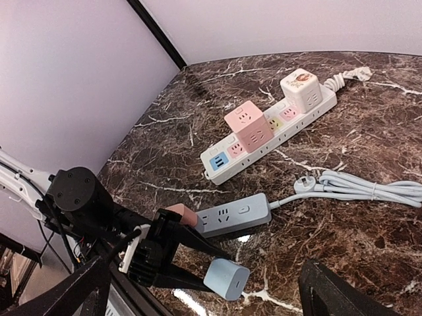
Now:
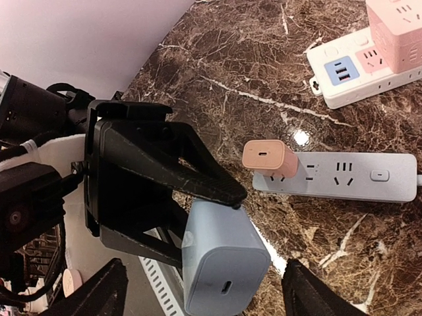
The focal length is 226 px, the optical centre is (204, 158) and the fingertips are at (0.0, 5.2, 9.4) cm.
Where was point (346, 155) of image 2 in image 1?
[223, 205]
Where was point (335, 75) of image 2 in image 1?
[215, 164]
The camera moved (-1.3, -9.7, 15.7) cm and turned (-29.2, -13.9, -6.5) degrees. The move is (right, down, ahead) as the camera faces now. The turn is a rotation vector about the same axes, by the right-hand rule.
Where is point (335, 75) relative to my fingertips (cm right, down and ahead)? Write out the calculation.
Match in image 1: (215, 164)
Lens distortion: too large to triangulate
Estimated depth ≈ 21.0 cm
Right of the camera ≈ 14.5 cm
Down from the camera ≈ -9.2 cm
From the fingertips = (right, down, depth) − fingertips = (14.5, -9.2, 21.0) − (0.0, 5.2, 9.4) = (14.5, -14.4, 11.6) cm
Between the fingers? no
